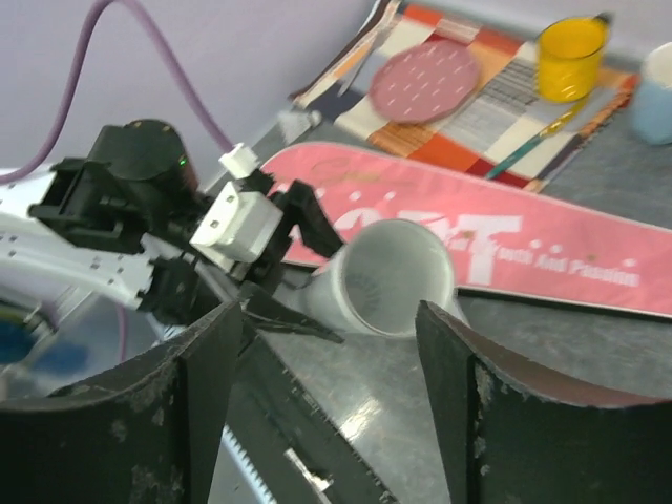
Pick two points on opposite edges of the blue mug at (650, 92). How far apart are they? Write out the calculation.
Actual size ≈ 11.4 cm
Edges: (650, 54), (650, 143)
Apparent size = 143 - 54 = 89 px
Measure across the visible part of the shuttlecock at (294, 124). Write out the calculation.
Actual size ≈ 8.4 cm
Edges: (280, 129), (320, 116)
Apparent size = √((320 - 280)² + (129 - 116)²) = 42 px
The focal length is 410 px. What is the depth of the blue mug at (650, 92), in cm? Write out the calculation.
Depth = focal length · actual size / apparent size = 410 · 11.4 / 89 = 52.5 cm
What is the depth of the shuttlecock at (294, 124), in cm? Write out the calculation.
Depth = focal length · actual size / apparent size = 410 · 8.4 / 42 = 82.0 cm
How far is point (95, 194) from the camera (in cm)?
34.1
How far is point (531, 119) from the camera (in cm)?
63.5
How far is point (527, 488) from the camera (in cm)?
6.9
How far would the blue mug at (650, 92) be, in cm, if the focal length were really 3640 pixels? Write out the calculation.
Depth = focal length · actual size / apparent size = 3640 · 11.4 / 89 = 466.2 cm
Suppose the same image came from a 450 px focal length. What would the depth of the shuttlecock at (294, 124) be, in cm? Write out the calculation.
Depth = focal length · actual size / apparent size = 450 · 8.4 / 42 = 90.0 cm
